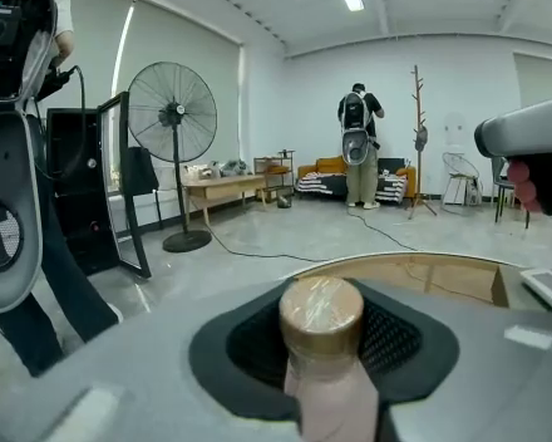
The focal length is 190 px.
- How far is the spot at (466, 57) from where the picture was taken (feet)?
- Roughly 4.0 ft
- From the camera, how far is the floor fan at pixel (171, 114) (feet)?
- Roughly 4.0 ft
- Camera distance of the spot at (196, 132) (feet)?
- Roughly 4.7 ft
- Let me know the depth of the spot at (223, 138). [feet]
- Roughly 8.4 ft
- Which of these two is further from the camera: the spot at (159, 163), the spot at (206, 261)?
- The spot at (159, 163)
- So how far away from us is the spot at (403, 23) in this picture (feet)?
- Roughly 4.8 ft
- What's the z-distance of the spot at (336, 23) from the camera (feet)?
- Roughly 6.1 ft
